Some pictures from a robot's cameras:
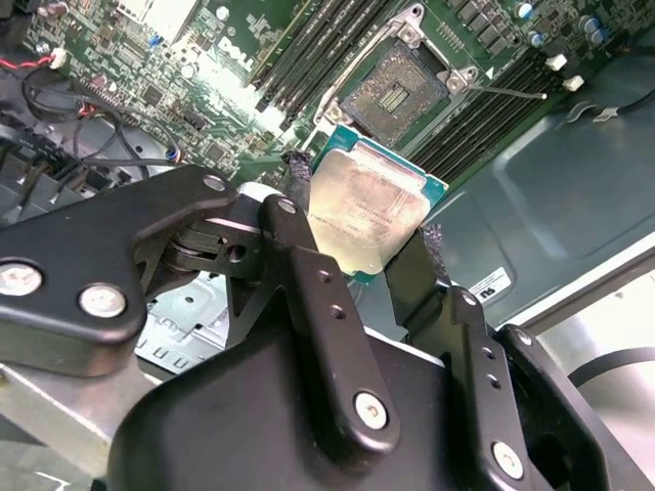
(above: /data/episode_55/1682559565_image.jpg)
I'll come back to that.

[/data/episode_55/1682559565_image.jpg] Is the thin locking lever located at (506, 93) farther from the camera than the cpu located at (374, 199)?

Yes.

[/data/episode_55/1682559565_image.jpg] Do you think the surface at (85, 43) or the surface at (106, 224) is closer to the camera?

Of the surface at (85, 43) and the surface at (106, 224), the camera is closer to the surface at (106, 224).

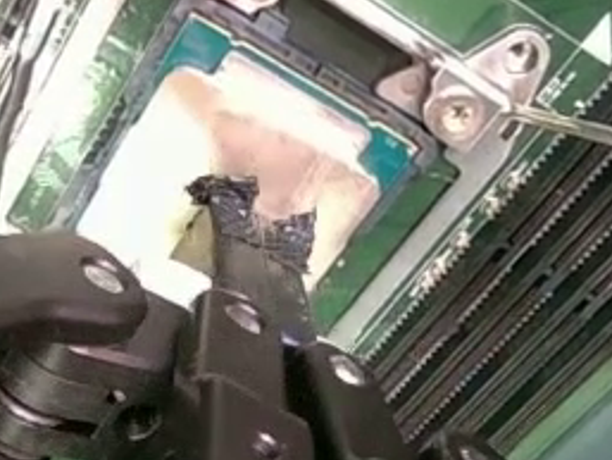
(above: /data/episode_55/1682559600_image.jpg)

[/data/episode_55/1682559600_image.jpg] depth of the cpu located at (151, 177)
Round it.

From where the picture was taken, the cpu located at (151, 177) is about 0.16m away.

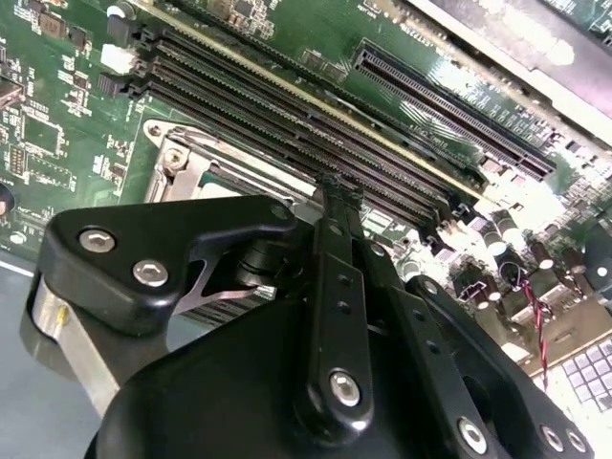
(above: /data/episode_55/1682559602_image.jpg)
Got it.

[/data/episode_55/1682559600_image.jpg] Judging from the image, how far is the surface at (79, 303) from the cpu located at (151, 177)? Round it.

The distance from the surface at (79, 303) to the cpu located at (151, 177) is 0.06m.

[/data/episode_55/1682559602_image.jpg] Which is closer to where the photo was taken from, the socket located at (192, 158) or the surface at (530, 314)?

Weighing the socket located at (192, 158) against the surface at (530, 314) for camera distance, the nearer is the socket located at (192, 158).

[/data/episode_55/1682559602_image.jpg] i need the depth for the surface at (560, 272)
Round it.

The surface at (560, 272) lies at roughly 0.18m from the camera.

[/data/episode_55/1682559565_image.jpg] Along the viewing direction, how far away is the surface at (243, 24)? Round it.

The surface at (243, 24) appears at a camera distance of 0.26m.

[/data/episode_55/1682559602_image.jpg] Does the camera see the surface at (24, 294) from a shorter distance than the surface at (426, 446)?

No.

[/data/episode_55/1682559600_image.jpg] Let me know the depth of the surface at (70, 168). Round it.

The range from the camera to the surface at (70, 168) is 0.17m.

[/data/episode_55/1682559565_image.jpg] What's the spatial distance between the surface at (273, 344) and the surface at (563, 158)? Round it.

The distance from the surface at (273, 344) to the surface at (563, 158) is 0.26m.

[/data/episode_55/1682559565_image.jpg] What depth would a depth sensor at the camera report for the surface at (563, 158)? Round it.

From where the picture was taken, the surface at (563, 158) is about 0.26m away.

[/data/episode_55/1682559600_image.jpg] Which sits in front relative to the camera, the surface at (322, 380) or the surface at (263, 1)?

The nearer to the camera, of the surface at (322, 380) and the surface at (263, 1), is the surface at (322, 380).

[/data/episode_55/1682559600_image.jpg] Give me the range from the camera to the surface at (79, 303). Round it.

From where the picture was taken, the surface at (79, 303) is about 0.10m away.

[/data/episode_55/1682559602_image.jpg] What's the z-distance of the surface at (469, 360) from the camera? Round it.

The surface at (469, 360) sits 0.10m from the camera.

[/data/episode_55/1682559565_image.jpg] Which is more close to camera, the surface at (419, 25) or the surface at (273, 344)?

Comparing the surface at (419, 25) with the surface at (273, 344), the nearer to the camera is the surface at (273, 344).

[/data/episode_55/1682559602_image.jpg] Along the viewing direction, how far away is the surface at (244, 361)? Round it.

The surface at (244, 361) appears at a camera distance of 0.07m.

